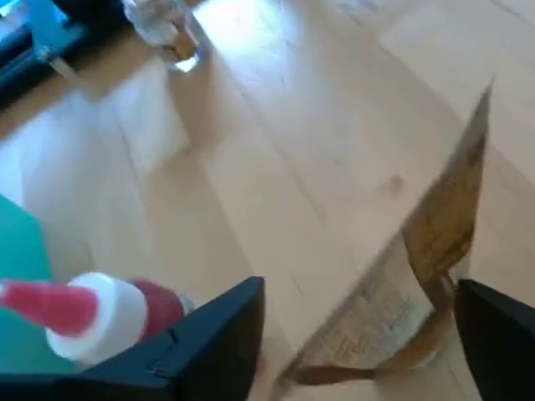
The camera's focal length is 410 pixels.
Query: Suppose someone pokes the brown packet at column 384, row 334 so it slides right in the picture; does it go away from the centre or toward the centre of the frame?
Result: Away from the centre.
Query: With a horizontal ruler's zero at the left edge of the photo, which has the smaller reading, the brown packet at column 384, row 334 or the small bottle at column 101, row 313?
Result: The small bottle.
